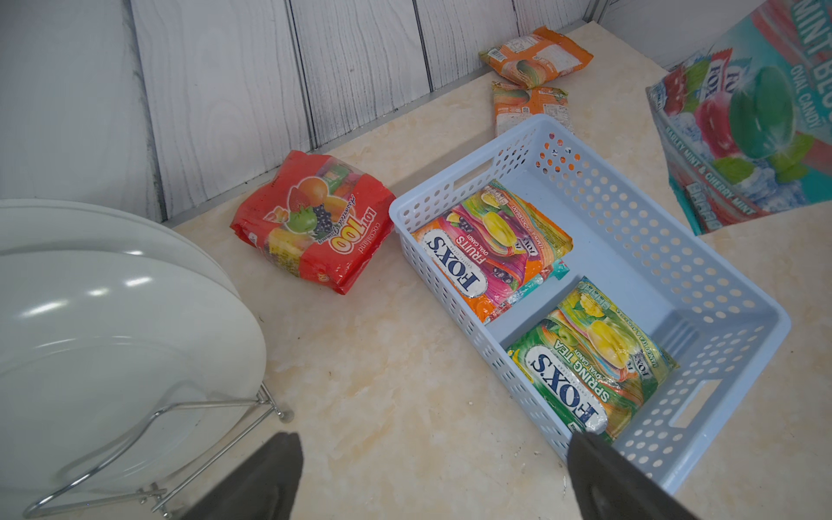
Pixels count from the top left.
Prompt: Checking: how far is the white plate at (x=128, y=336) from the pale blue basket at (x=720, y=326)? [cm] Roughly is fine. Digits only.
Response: 53

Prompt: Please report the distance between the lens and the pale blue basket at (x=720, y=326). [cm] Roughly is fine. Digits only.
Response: 33

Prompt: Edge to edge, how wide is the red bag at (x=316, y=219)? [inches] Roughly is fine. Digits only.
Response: 6

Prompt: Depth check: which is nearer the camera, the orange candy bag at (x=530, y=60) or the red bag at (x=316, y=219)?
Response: red bag

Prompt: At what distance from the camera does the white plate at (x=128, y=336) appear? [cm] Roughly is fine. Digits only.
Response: 17

